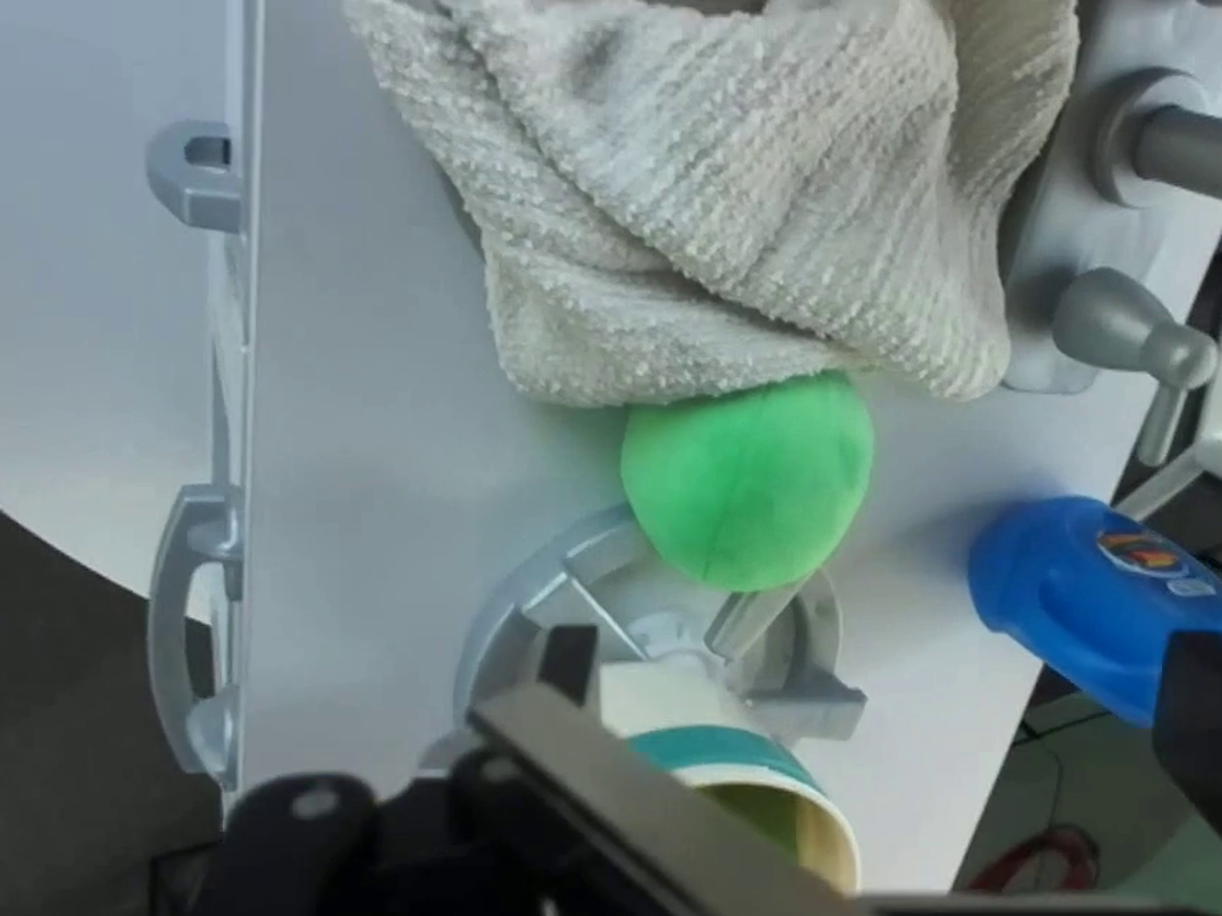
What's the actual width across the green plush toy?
approx. 0.063 m
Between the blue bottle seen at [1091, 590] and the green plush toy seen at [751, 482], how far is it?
approx. 0.138 m
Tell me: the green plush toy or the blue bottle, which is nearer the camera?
the green plush toy
